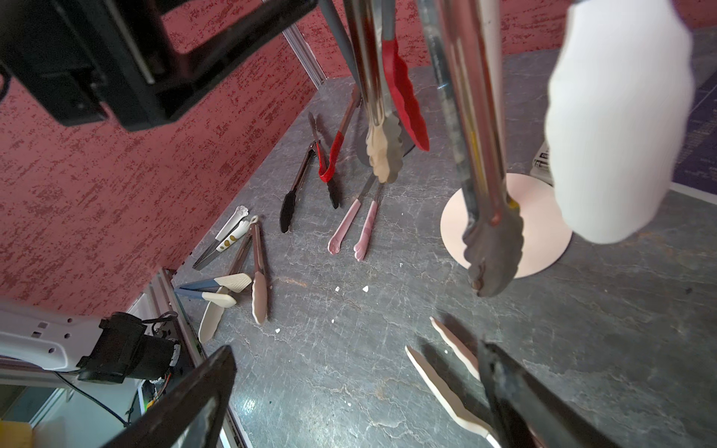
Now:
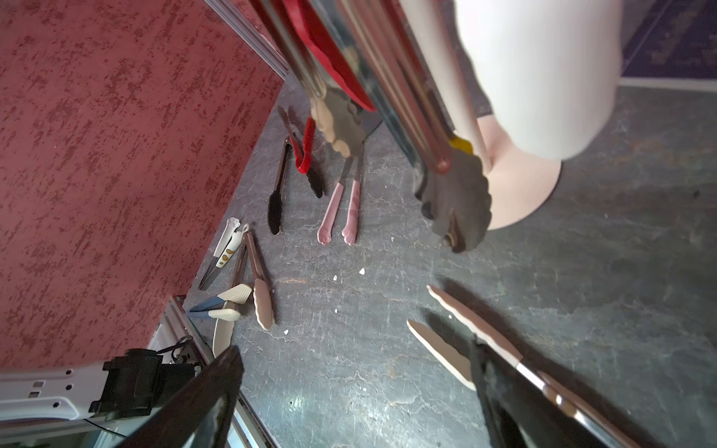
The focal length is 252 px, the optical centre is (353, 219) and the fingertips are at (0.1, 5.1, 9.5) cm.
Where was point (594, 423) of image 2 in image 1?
out of view
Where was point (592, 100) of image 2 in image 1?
[644, 197]
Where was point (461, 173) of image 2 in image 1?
[503, 228]
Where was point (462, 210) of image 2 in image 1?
[491, 260]
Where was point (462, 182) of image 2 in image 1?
[501, 235]
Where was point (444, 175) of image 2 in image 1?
[493, 227]
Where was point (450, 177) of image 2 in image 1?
[495, 229]
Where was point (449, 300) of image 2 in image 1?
[449, 336]
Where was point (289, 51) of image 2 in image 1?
[369, 86]
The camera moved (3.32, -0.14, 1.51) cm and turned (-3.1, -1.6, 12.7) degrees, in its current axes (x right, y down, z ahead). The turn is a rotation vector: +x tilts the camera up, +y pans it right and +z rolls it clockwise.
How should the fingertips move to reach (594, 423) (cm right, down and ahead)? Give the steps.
Same point in image 1: out of view, so can't triangulate
Depth by eye ≈ 16.8 cm
Right of the camera ≈ 16.1 cm
Down from the camera ≈ 12.8 cm
Offset = (right, down, depth) − fingertips = (16.1, 12.8, 16.8) − (0.1, 5.1, 9.5) = (16.0, 7.7, 7.3) cm
Between the fingers? no
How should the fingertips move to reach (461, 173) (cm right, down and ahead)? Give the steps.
Same point in image 1: (503, 228)
Lens distortion: small
Without the rotation = (503, 228) rotated by (3.1, 1.6, -12.7) degrees = (510, 180)
Disparity in x = 510 − 461 = 49 px
Pixels from centre = 510 − 353 = 157 px
Depth = (focal length × move right − pixels from centre × move ahead) ÷ disparity = (252 × 3.32 − 157 × 1.51) ÷ 49 = (836.64 − 237.07) ÷ 49 = 599.57 ÷ 49 = 12.2 cm
Right of the camera = (x − centre x) × depth ÷ focal length = (461 − 353) × 12.2 ÷ 252 = 5.2 cm
Down from the camera = (y − centre y) × depth ÷ focal length = (173 − 219) × 12.2 ÷ 252 = -2.2 cm
Offset = (right, down, depth) − fingertips = (5.2, -2.2, 12.2) − (0.1, 5.1, 9.5) = (5.1, -7.3, 2.7) cm
Between the fingers? no
